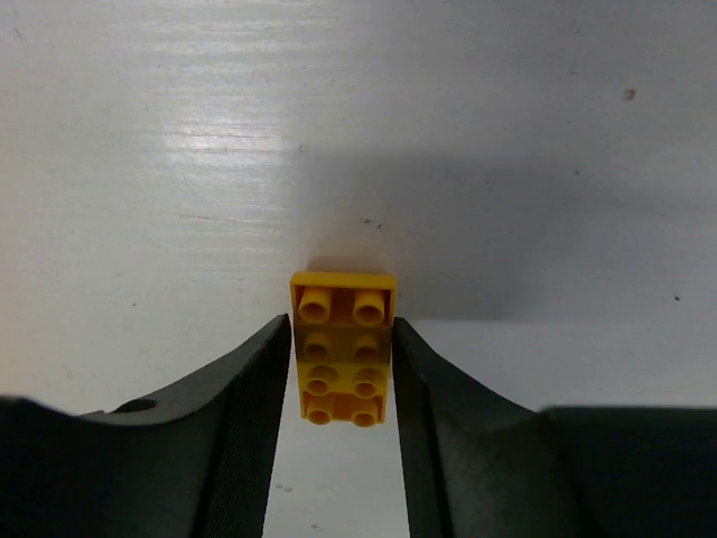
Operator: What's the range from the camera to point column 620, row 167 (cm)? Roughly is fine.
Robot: It's 12 cm away.
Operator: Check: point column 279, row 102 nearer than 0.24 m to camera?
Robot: Yes
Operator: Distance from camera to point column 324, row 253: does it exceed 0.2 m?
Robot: No
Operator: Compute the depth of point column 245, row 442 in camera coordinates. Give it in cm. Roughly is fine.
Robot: Roughly 9 cm.
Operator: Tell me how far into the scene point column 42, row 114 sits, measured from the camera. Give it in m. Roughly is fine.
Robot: It's 0.13 m away.
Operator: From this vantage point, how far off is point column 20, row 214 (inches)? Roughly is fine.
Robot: About 6 in from the camera.
